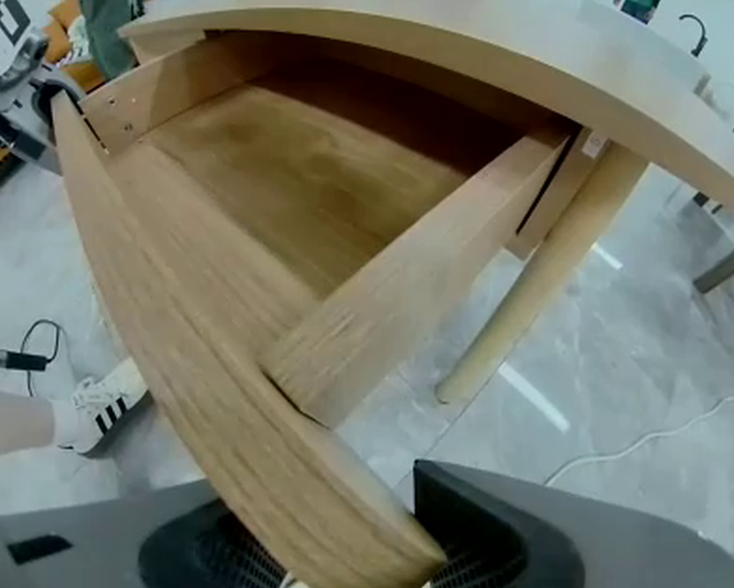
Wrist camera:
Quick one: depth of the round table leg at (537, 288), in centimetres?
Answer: Around 21.3 centimetres
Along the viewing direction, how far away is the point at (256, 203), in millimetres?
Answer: Around 163 millimetres
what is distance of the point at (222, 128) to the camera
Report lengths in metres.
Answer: Around 0.208 metres
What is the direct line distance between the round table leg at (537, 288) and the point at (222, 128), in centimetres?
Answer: Around 29.2 centimetres
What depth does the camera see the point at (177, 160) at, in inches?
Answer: Around 7.3 inches
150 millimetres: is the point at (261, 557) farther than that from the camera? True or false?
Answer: False
